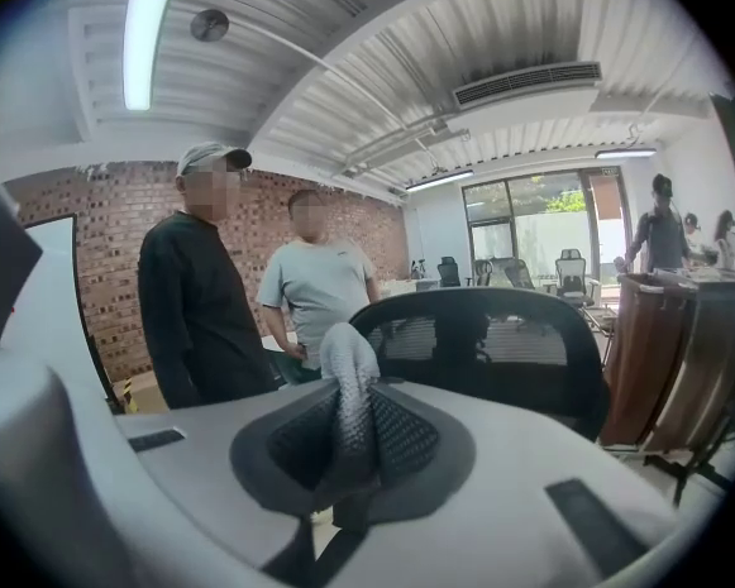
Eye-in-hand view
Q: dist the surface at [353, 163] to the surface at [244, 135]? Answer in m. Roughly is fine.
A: 1.30 metres.
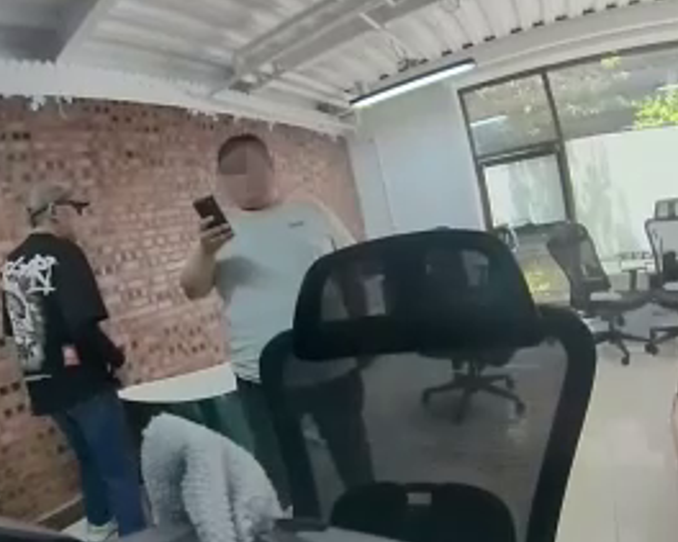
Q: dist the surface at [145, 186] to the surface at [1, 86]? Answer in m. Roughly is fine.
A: 1.00 metres.
